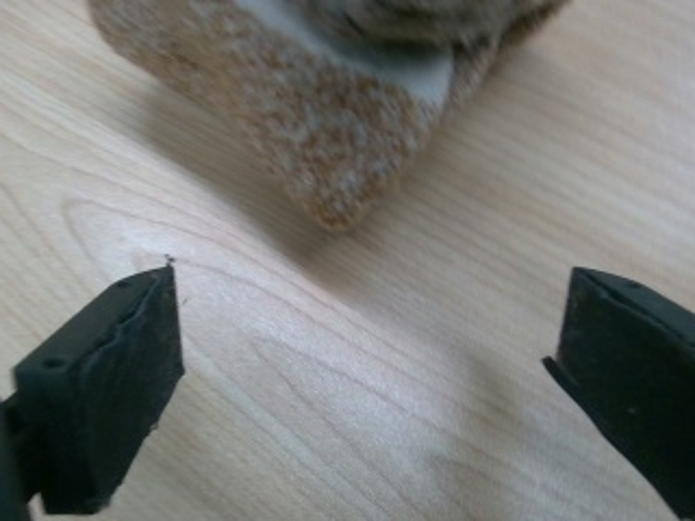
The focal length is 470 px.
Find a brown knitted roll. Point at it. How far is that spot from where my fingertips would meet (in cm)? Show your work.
Where the fingertips would meet: at (366, 287), depth ~ 11.2 cm
Brown knitted roll: at (335, 103), depth ~ 9.7 cm
Forward = object depth - fingertip depth = 9.7 - 11.2 = -1.5 cm
Right of the fingertips ~ -0.8 cm
Down from the fingertips ~ -3.9 cm
Straight-line distance = sqrt(forward**2 + right**2 + down**2) = sqrt((-1.5)**2 + (-0.8)**2 + (-3.9)**2) = 4.3 cm
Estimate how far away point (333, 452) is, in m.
0.107
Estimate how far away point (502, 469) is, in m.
0.108
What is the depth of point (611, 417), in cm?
7.8
